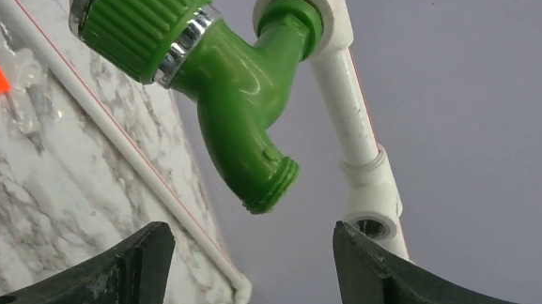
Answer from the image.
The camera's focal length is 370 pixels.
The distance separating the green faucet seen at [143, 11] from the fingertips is 0.086 m.
